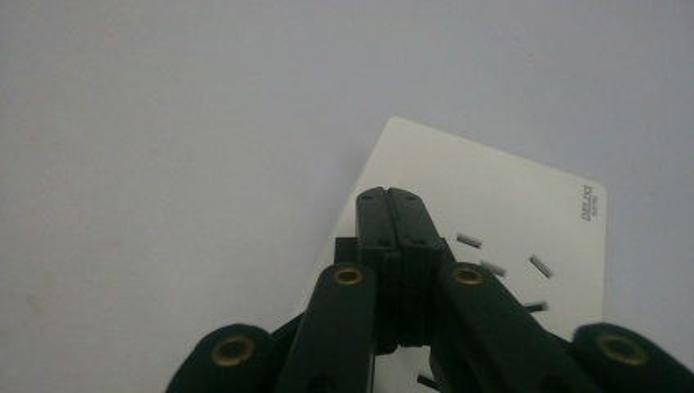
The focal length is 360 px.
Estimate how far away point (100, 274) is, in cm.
13.2
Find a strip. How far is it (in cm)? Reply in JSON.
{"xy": [506, 203], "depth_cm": 12.9}
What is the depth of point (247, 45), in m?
0.201
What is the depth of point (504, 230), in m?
0.124
